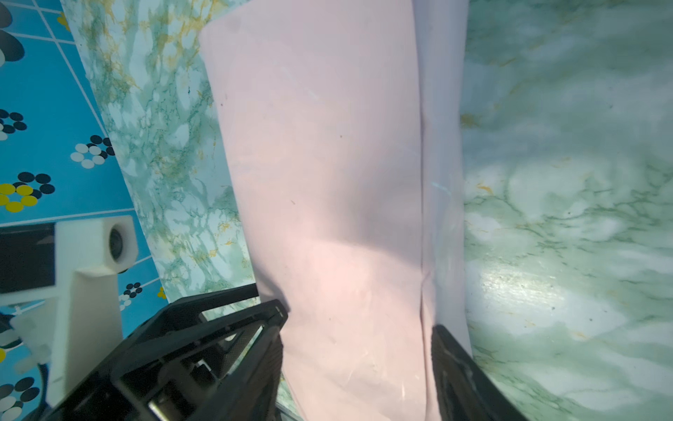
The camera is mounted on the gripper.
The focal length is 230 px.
Does the TCP fall short of the pink sheet at [312, 66] after 10 centimetres along its heading? Return a boolean.
False
Please check if the fingers are aligned to the pink sheet at [312, 66] within 4.3 centimetres. Return a boolean.
False
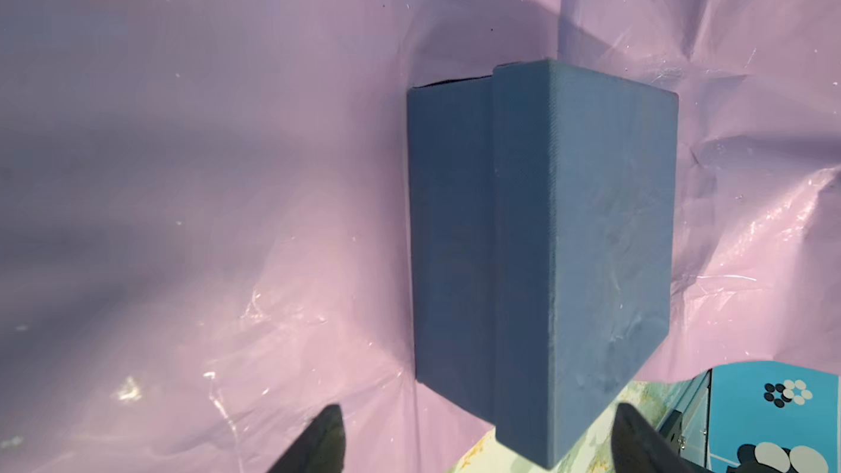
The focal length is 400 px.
Does the TCP fall short of the pink paper at [160, 40] after 7.8 centimetres along its heading? Return a boolean.
False
